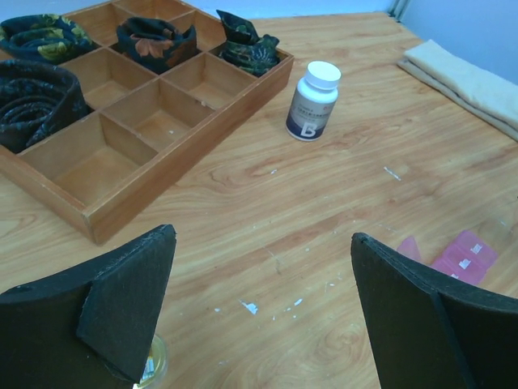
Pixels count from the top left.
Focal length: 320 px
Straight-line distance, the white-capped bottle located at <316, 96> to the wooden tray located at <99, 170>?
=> 24.5cm
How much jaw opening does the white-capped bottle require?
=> 4.8cm
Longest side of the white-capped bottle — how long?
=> 9.5cm
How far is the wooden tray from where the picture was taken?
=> 31.7cm
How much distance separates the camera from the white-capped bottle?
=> 35.8cm
